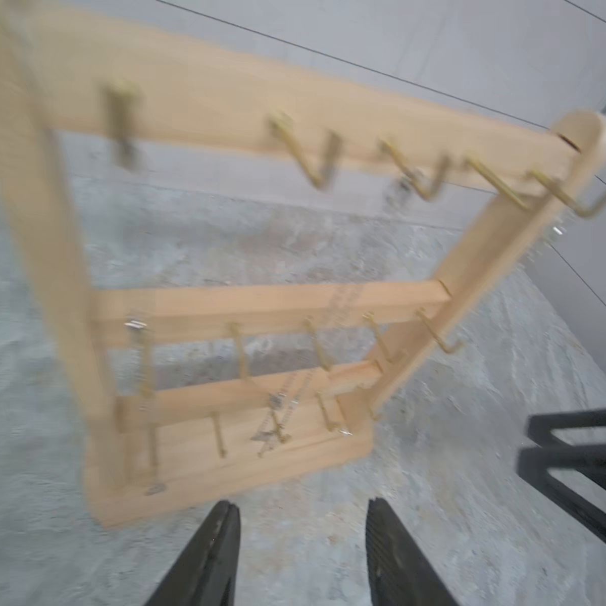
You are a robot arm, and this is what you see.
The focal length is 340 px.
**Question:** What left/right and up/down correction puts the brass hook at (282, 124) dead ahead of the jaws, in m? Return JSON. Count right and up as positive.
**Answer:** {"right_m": -0.006, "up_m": 0.090}

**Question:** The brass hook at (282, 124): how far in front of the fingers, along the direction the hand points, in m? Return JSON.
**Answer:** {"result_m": 0.049}

